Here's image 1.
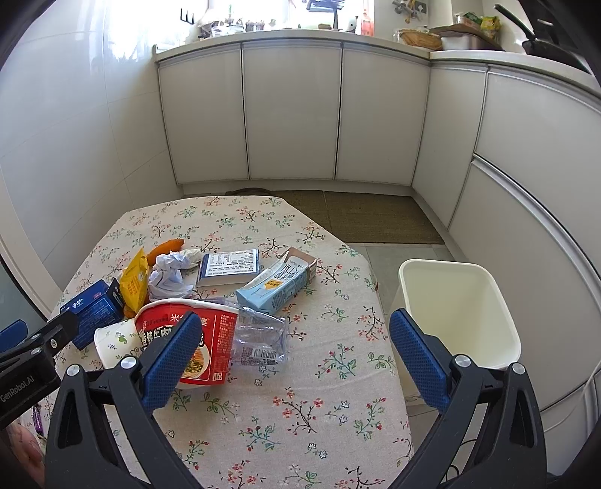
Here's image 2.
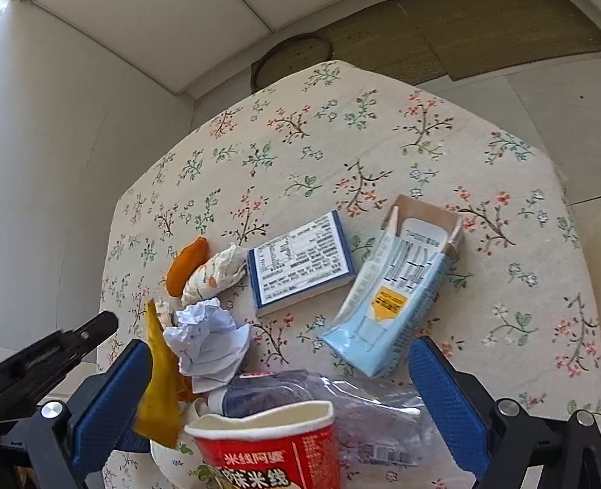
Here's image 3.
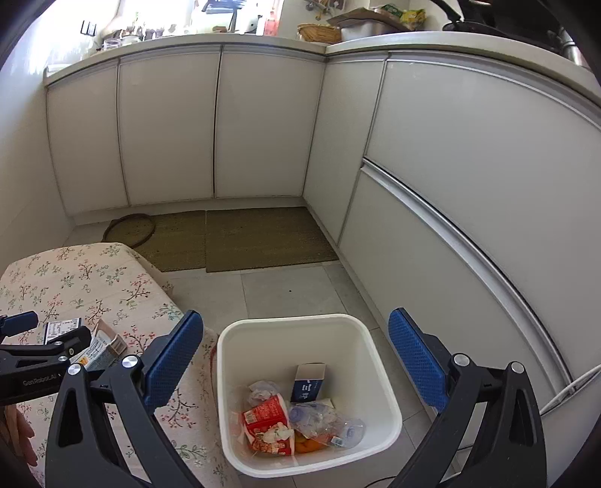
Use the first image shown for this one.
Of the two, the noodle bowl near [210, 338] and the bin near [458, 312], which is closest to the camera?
the noodle bowl
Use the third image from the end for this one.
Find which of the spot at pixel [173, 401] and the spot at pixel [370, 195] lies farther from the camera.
the spot at pixel [370, 195]
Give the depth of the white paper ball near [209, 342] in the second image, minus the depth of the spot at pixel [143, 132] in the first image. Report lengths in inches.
-18.4 inches
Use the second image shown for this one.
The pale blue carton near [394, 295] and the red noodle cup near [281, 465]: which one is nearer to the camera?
the red noodle cup
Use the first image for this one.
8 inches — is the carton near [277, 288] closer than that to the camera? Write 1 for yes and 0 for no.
0
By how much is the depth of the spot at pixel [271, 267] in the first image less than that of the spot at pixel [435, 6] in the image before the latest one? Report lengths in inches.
10.0 inches
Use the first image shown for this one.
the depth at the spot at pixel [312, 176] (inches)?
around 41.1 inches
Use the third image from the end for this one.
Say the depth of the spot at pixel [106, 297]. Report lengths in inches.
around 9.9 inches
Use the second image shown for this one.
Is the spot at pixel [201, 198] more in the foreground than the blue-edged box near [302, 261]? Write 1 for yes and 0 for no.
0
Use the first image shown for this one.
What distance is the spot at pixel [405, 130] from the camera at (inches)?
around 34.0 inches
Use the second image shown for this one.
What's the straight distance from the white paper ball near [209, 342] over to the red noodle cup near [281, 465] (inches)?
around 4.8 inches
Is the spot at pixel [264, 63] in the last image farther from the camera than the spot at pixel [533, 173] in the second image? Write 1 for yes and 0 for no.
1
